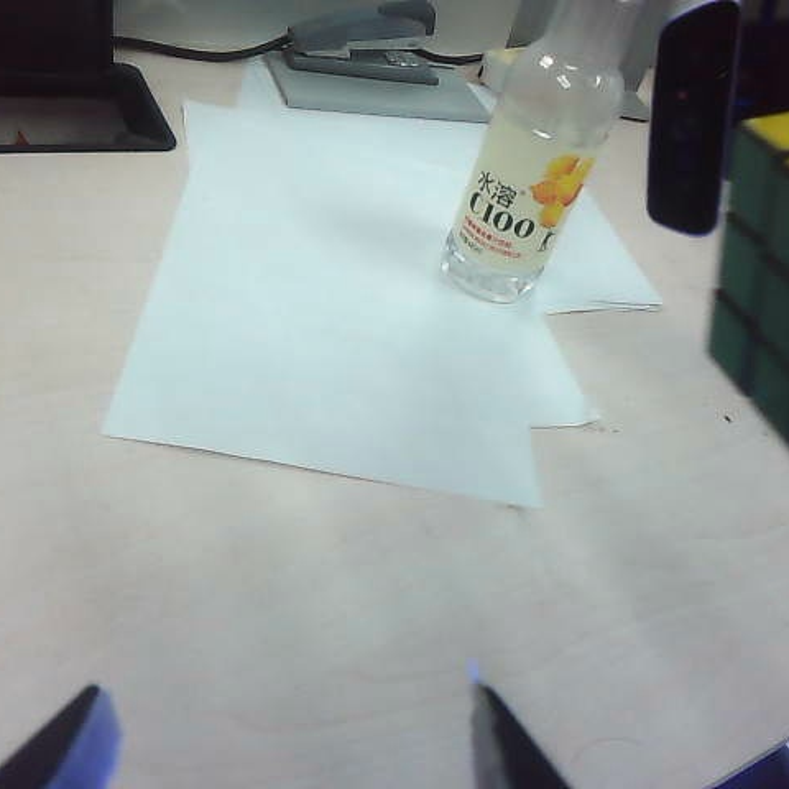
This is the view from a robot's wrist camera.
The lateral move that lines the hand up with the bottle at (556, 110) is 4.2 in right.
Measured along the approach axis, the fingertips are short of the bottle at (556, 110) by 13.6 in.
